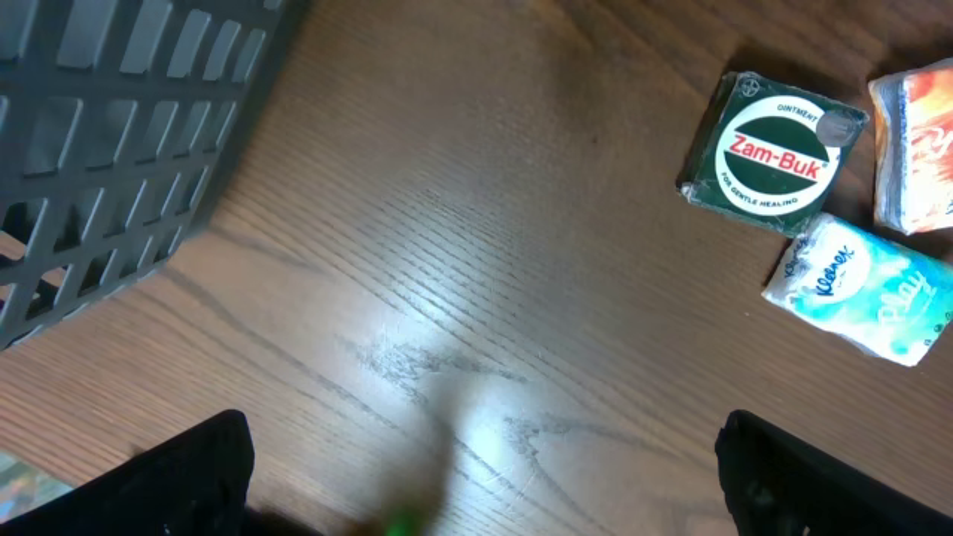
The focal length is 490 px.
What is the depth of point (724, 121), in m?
0.228
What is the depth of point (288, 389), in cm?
32.9
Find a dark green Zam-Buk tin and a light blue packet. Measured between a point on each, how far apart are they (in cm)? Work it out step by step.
Dark green Zam-Buk tin: at (779, 134), depth ~ 22.6 cm
Light blue packet: at (865, 288), depth ~ 23.2 cm
Offset across the image ~ 8.6 cm
Depth offset = 23.2 - 22.6 = 0.6 cm
Distance = sqrt(offset across the image**2 + depth offset**2) = sqrt(8.6**2 + 0.6**2) = 8.6 cm
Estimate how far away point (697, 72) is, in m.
0.245
